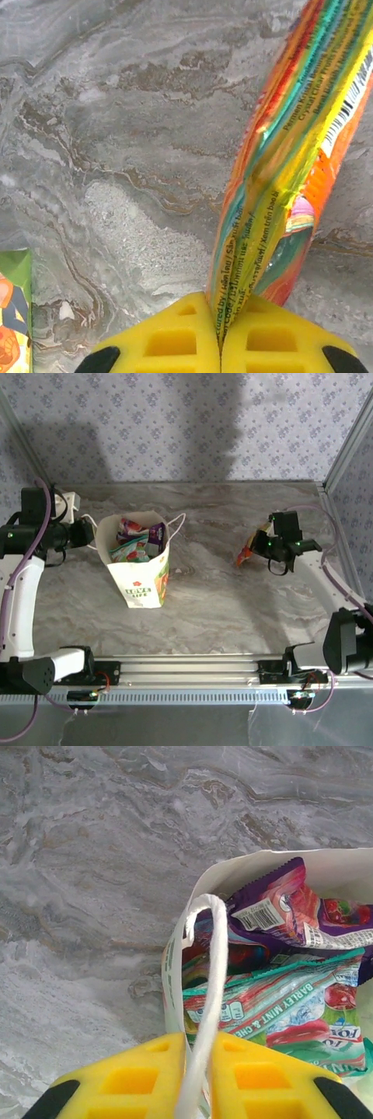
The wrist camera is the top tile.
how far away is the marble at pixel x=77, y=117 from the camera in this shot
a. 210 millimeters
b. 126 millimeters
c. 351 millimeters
c
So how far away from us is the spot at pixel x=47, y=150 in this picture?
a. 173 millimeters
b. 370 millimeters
b
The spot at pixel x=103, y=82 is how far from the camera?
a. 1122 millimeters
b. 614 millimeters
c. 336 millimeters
c
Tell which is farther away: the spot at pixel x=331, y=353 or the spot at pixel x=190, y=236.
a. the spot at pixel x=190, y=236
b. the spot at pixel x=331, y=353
a
